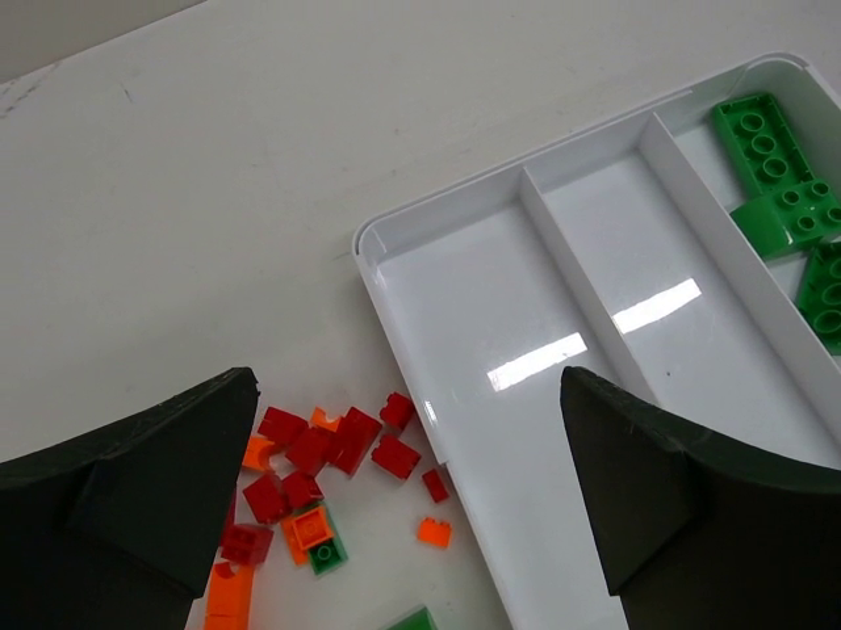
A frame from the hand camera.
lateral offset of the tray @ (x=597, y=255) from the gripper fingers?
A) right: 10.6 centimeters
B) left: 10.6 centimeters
A
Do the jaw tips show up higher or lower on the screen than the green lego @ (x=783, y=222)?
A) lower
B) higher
A
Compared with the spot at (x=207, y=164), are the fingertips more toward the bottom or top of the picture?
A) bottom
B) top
A
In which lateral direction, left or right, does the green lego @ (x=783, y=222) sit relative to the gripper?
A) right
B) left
A
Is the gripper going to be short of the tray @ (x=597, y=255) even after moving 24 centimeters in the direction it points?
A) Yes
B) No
B
